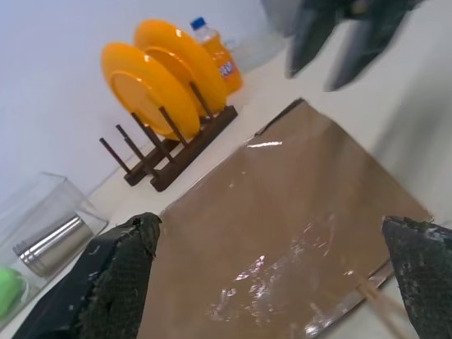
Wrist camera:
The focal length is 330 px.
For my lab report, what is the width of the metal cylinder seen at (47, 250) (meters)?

0.057 m

